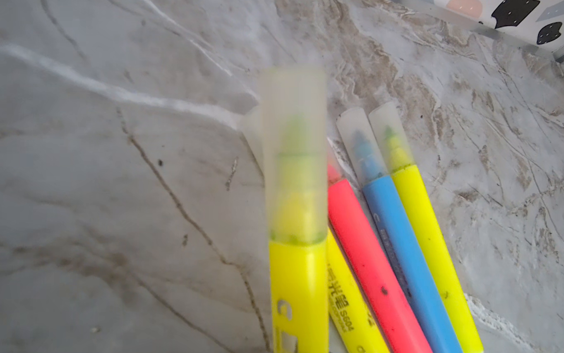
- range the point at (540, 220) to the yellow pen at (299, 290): 25 centimetres
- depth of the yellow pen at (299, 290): 6 centimetres
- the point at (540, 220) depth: 21 centimetres
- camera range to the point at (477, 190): 19 centimetres
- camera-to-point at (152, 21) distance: 13 centimetres
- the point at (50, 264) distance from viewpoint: 9 centimetres
